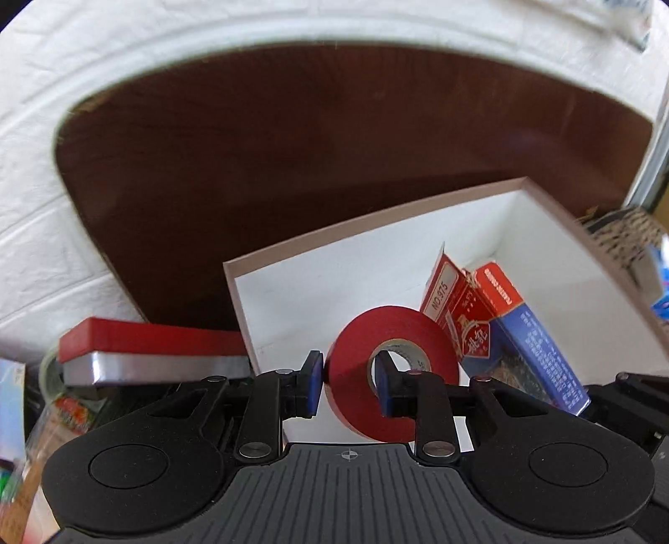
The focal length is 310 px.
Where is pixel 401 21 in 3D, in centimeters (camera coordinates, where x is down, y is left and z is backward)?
(-17.7, -3.7, -15.3)

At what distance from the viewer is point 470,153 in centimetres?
23.8

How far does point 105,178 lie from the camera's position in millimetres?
137

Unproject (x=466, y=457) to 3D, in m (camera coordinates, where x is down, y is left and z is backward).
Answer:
(0.038, -0.026, -0.057)

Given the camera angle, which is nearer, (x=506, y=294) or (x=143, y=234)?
(x=506, y=294)

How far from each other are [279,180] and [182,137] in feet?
0.234

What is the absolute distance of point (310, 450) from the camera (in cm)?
6.1

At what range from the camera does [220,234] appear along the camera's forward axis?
0.673ft

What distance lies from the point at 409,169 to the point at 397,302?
0.140 meters

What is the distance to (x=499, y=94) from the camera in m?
0.200

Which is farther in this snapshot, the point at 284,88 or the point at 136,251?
the point at 136,251

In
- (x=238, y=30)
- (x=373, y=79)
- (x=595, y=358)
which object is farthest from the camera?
(x=595, y=358)

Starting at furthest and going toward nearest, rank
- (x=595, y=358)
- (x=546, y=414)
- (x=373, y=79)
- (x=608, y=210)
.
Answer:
(x=608, y=210), (x=595, y=358), (x=373, y=79), (x=546, y=414)

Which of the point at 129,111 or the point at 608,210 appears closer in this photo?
the point at 129,111

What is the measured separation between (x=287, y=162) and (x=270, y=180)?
1.6 cm

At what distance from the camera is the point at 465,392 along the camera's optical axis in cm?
9.5

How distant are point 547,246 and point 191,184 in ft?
1.057

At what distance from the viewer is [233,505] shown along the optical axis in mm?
44

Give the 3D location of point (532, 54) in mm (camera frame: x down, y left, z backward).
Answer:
(-222, -180, -199)

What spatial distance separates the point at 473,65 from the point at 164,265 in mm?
272

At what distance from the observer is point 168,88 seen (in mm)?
122

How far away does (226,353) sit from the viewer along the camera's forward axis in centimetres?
21.5

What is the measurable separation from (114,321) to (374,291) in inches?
8.64
